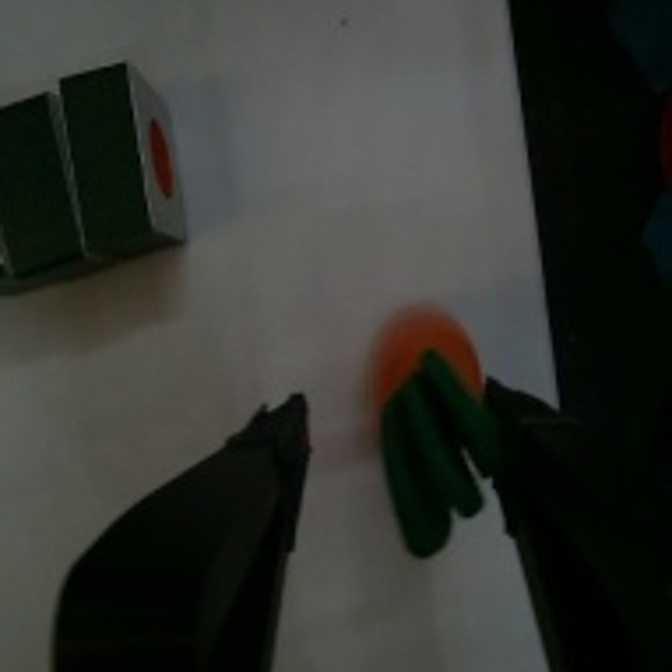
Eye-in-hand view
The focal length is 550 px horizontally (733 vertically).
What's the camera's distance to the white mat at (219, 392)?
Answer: 0.196 m
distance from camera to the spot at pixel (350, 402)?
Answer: 0.197 m
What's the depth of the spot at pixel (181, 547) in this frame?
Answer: 0.080 m
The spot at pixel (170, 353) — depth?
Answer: 0.195 m
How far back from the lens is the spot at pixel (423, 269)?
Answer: 0.196 m
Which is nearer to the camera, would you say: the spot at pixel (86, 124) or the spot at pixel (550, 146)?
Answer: the spot at pixel (86, 124)
